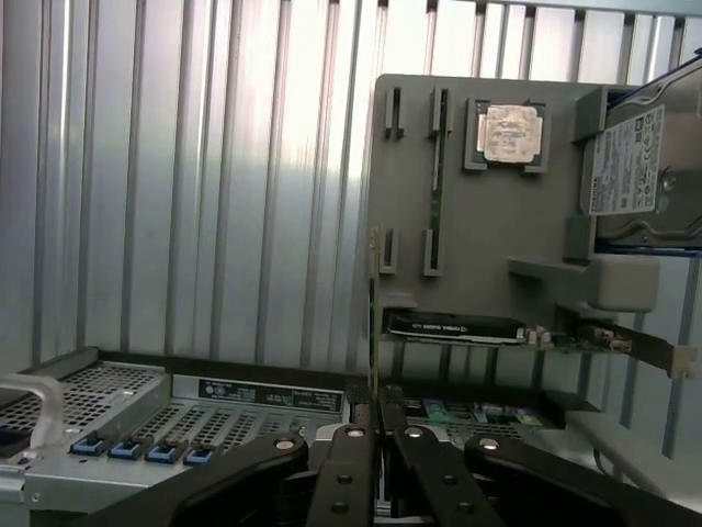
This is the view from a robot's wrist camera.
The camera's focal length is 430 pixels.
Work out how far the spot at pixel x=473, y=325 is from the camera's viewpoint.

About 285mm.

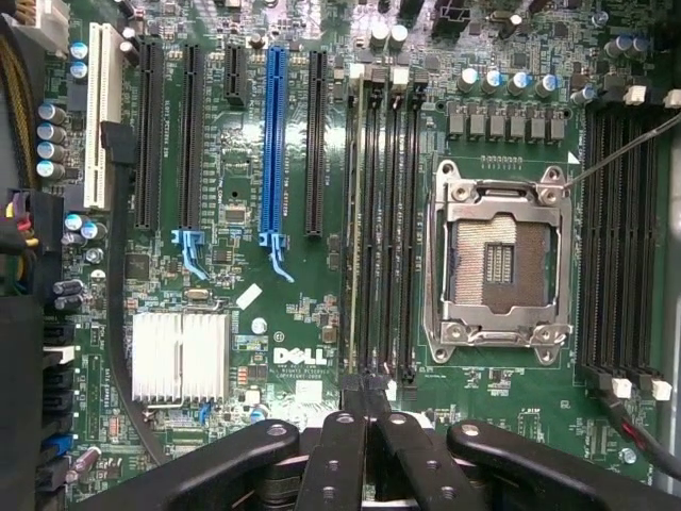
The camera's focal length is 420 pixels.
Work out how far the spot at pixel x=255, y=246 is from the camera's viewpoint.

About 210mm.

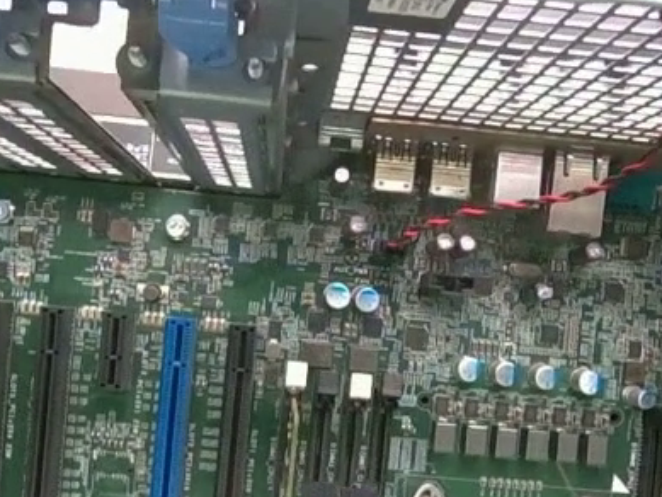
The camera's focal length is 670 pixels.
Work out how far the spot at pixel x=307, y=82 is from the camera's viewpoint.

About 167mm.

